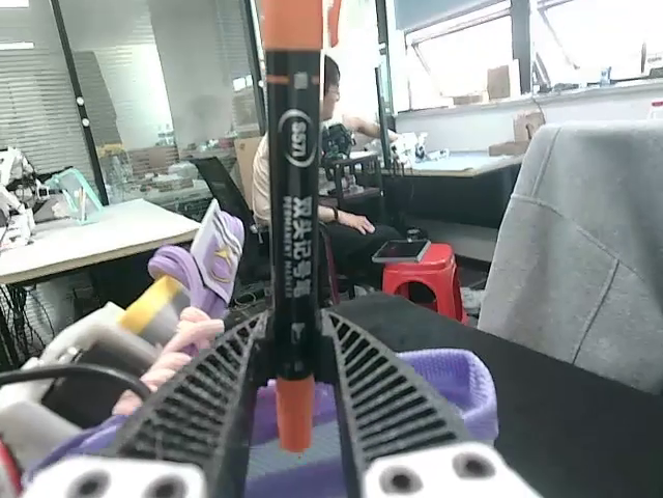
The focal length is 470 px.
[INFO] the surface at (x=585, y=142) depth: 53 cm
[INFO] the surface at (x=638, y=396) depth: 42 cm
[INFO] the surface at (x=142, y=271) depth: 143 cm
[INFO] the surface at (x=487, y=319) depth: 57 cm
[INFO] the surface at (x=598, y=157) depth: 51 cm
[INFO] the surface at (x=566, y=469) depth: 36 cm
